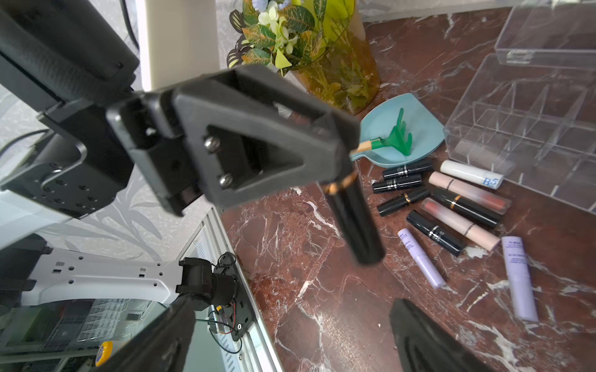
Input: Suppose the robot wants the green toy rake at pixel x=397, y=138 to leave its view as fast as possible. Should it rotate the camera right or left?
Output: Left
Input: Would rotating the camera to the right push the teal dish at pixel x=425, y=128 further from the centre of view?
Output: No
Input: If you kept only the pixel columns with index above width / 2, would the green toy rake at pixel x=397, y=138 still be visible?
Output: Yes
